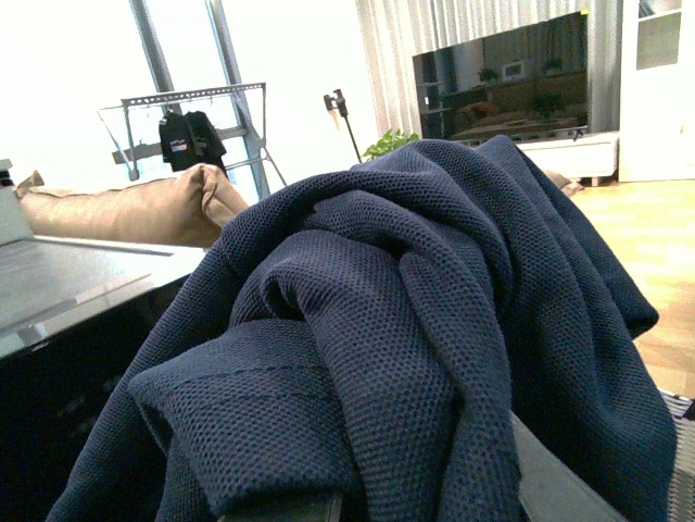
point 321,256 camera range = 75 mm
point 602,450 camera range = 86 mm
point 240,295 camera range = 85 mm
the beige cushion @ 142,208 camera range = 729 mm
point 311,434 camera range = 62 mm
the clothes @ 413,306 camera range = 67 mm
